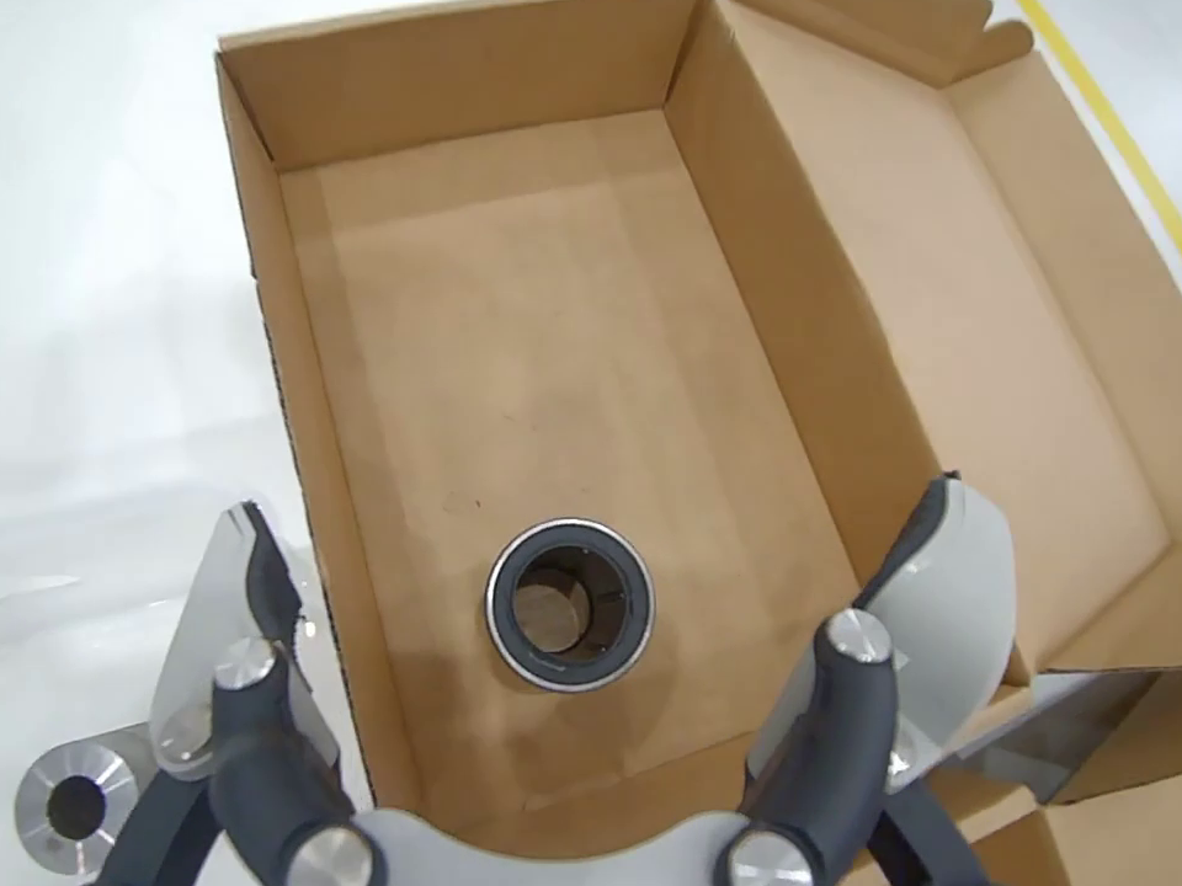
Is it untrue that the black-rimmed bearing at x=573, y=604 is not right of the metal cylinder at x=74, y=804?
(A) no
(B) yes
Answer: (B) yes
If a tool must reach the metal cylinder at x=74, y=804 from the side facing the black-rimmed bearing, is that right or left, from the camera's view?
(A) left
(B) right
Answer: (B) right
